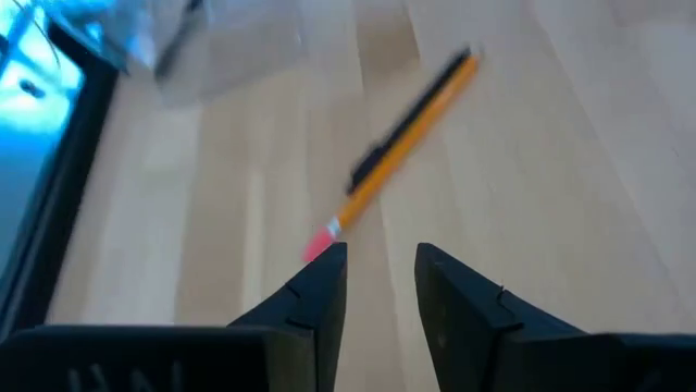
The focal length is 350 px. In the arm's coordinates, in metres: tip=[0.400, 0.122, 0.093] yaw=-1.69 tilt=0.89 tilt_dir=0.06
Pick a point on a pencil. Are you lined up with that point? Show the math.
Pencil: at (397, 160)
Spot straight below the gripper: (410, 320)
Error right in the picture ~ 0.001 m
Error up in the picture ~ 0.103 m
Picture right, in the arm's axes = (cos(yaw), sin(yaw)) = (cos(-1.69), sin(-1.69)) = (-0.119, -0.993)
Picture up, in the arm's axes = (-sin(yaw), cos(yaw)) = (0.993, -0.119)
Move = error right * picture right + error up * picture up = 0.001 * (-0.119, -0.993) + 0.103 * (0.993, -0.119) = (0.102, -0.013) m
New position = tip + move = (0.400, 0.122) + (0.102, -0.013) = (0.502, 0.109) m
Length of the move = sqrt(0.102**2 + (-0.013)**2) = 0.103 m
Lined up (within 0.02 m)? 0.103 >= 0.02, so no
